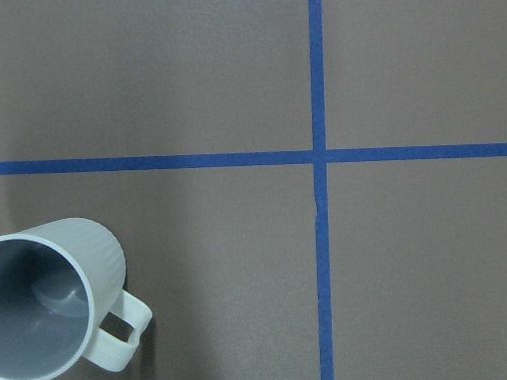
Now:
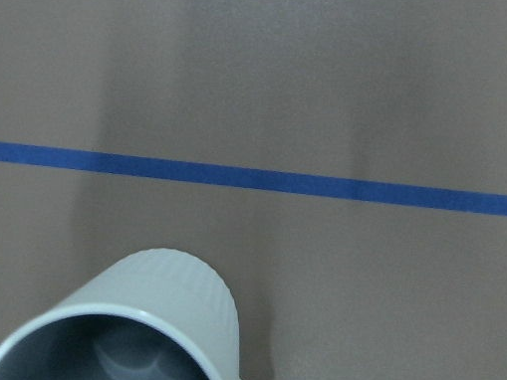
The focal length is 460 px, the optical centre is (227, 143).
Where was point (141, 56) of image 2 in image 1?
[38, 93]
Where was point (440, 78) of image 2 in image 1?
[232, 82]
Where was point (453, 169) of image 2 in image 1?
[249, 139]
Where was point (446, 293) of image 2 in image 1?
[256, 219]
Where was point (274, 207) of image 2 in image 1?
[139, 180]
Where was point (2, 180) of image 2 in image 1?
out of view
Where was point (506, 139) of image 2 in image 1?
[279, 116]
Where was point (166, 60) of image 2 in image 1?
[55, 93]
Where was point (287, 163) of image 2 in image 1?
[143, 150]
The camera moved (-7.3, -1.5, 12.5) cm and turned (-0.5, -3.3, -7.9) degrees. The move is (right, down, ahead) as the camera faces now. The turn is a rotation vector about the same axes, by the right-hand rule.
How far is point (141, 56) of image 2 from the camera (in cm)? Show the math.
Match in image 1: (38, 93)
Lens distortion: small
Corrected for the turn = (38, 93) rotated by (0.5, 3.3, 7.9) degrees = (77, 67)
Shift in x = 77 − 141 = -64 px
Pixels from centre = 77 − 227 = -150 px
Depth = (focal length × move right − pixels from centre × move ahead) ÷ shift = (460 × (-7.3) − (-150) × 12.5) ÷ (-64) = (-3358 − (-1875)) ÷ (-64) = -1483 ÷ (-64) = 23.2 cm
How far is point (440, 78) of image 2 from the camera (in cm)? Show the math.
Match in image 1: (232, 82)
Lens distortion: small
Corrected for the turn = (232, 82) rotated by (0.5, 3.3, 7.9) degrees = (267, 81)
Shift in x = 267 − 440 = -173 px
Pixels from centre = 267 − 227 = 40 px
Depth = (focal length × move right − pixels from centre × move ahead) ÷ shift = (460 × (-7.3) − 40 × 12.5) ÷ (-173) = (-3358 − 500) ÷ (-173) = -3858 ÷ (-173) = 22.3 cm
